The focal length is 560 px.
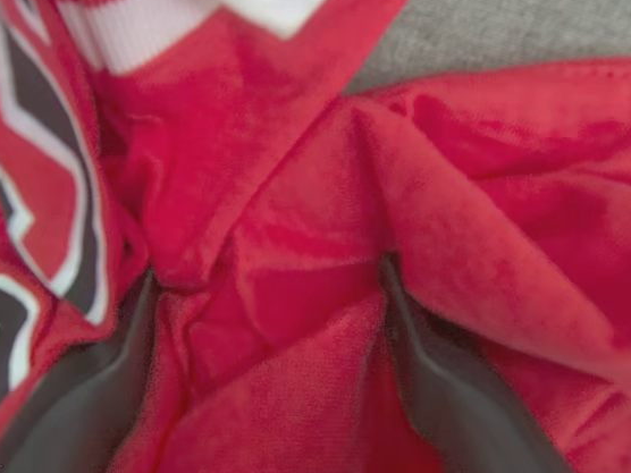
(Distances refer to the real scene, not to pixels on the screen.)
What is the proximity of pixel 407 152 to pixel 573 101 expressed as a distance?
25 millimetres

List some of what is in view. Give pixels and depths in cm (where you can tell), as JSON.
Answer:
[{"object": "garment", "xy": [604, 222], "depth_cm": 8.6}, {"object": "black white-edged letters", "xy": [35, 141]}]

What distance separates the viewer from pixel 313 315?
0.094 m

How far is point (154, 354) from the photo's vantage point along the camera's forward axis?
9.0cm

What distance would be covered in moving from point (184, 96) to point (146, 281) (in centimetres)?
3.0

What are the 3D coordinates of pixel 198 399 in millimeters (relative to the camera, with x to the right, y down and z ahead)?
(-20, 28, 93)

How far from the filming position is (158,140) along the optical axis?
8.3cm

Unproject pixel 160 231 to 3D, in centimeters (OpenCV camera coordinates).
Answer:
(-2.5, -0.1, 8.6)

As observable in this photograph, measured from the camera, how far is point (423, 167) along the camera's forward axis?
0.271 feet

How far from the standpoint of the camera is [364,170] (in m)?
0.087

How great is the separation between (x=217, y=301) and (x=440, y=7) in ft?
0.185

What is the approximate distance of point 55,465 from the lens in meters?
0.061

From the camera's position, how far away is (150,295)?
8.7cm

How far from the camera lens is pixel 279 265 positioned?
92 mm

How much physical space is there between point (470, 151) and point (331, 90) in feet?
0.076
